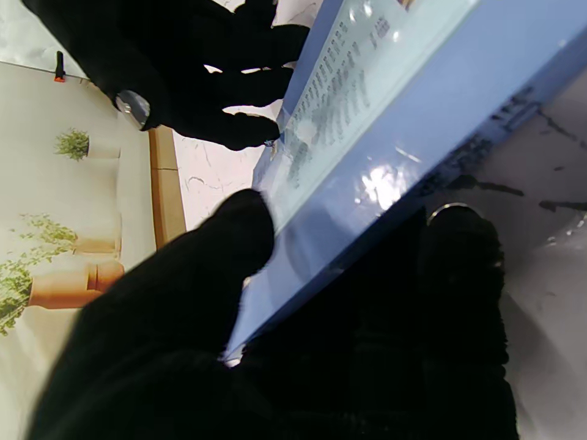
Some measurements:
Between the surface at (x=562, y=311) and the surface at (x=255, y=75), the one that lies farther from the camera is the surface at (x=255, y=75).
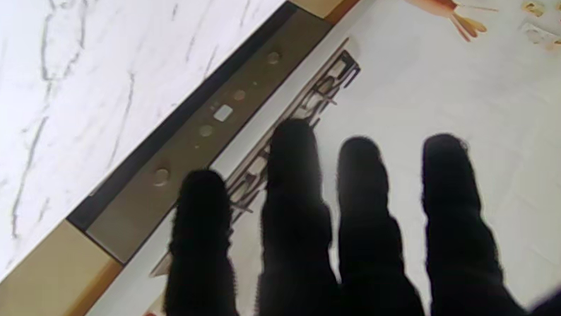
Between the surface at (x=6, y=70) and the surface at (x=104, y=200), the one that lies farther from the camera is the surface at (x=104, y=200).
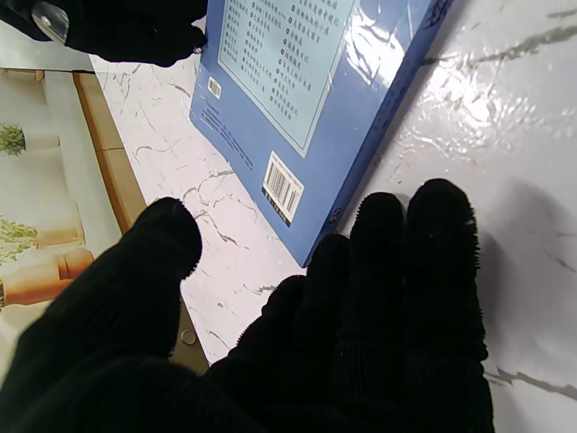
Between the surface at (x=497, y=371) and the surface at (x=67, y=162), the one that lies farther from the camera is the surface at (x=67, y=162).
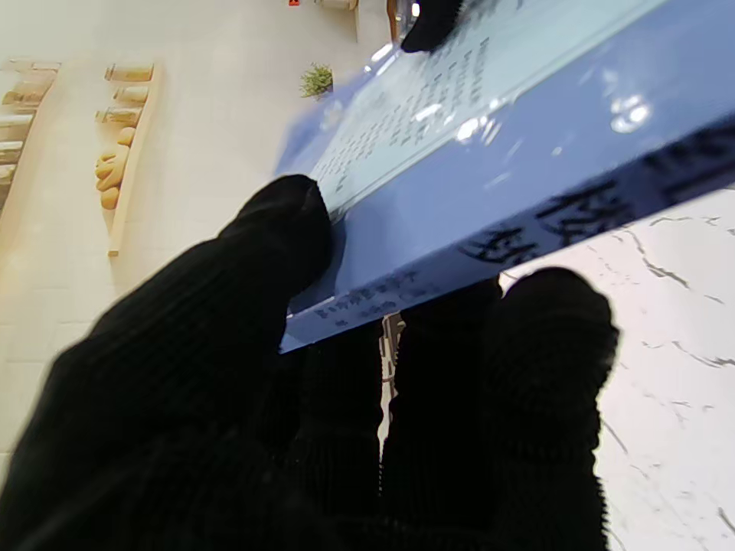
Between the surface at (x=513, y=461) and the surface at (x=144, y=241), the one that lies farther from the camera is the surface at (x=144, y=241).
